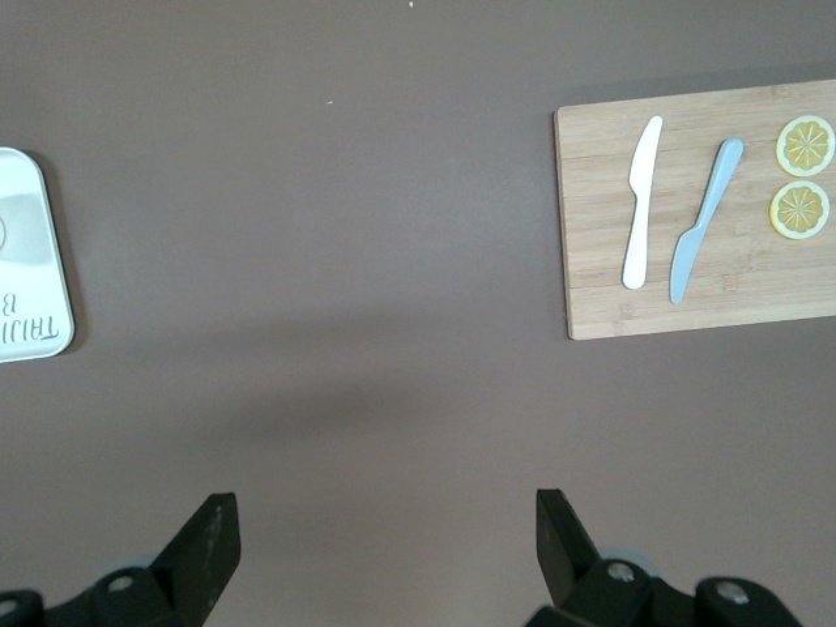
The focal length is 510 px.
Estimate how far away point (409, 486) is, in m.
0.567
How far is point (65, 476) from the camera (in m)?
0.568
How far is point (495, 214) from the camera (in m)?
0.530
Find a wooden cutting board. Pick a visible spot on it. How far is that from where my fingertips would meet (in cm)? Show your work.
Where the fingertips would meet: pixel (387, 499), depth ≈ 16.4 cm
Wooden cutting board: pixel (753, 274), depth ≈ 52.3 cm
Forward = object depth − fingertip depth = 52.3 − 16.4 = 35.9 cm
Right of the fingertips ≈ 35.8 cm
Down from the fingertips ≈ -10.2 cm
Total distance = √(forward² + right² + down²) = √(35.9² + 35.8² + (-10.2)²) = 51.7 cm
